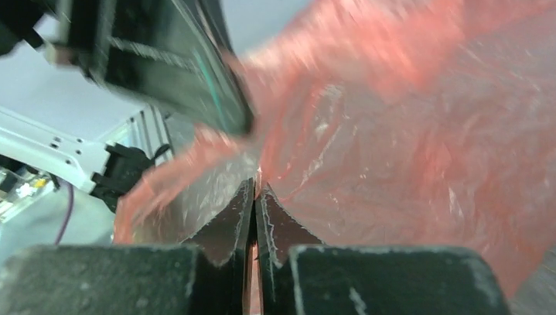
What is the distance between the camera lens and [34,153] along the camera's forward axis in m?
0.410

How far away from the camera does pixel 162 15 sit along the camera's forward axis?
0.154 meters

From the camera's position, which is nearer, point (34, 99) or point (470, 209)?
point (470, 209)

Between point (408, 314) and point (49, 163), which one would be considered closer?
point (408, 314)

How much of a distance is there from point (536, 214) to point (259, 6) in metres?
0.617

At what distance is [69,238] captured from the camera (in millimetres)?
628

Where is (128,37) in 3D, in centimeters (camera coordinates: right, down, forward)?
(-7.4, -5.9, 15.9)

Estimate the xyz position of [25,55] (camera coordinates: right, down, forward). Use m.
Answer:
(-0.477, -0.193, 0.592)

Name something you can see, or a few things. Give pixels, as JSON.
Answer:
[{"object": "bag", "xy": [426, 117]}]

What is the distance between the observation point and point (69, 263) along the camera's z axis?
0.101 ft

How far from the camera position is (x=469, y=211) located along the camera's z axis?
34.1 centimetres

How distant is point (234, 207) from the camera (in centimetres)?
10.7

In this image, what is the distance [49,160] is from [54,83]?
32.1 cm

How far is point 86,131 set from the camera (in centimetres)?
75.3

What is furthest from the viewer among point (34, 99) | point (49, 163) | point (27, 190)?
point (27, 190)

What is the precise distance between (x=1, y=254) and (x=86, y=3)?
787 mm

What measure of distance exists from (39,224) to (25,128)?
1.252 feet

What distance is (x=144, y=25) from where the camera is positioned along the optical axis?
0.160m
